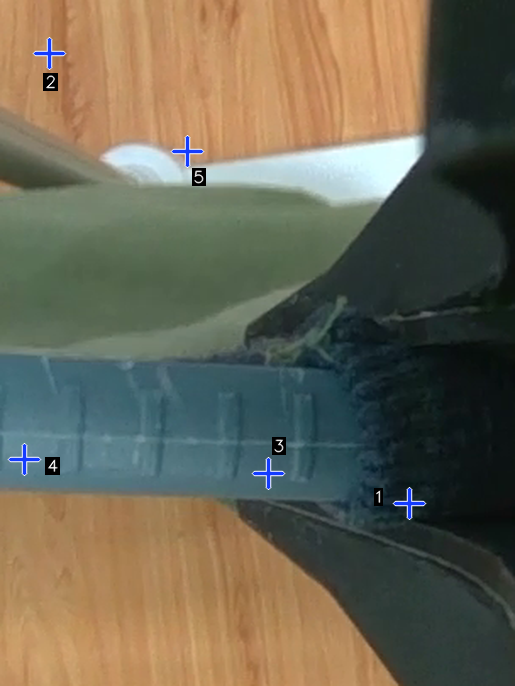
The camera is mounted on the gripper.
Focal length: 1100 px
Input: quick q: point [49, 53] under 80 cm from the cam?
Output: yep
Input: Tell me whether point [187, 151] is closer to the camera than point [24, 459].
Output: nope
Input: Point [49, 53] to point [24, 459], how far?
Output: roughly 49.4 cm
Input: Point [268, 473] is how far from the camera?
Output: roughly 10.2 cm
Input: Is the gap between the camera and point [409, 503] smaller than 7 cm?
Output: nope
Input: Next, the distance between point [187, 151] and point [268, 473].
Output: roughly 45.4 cm
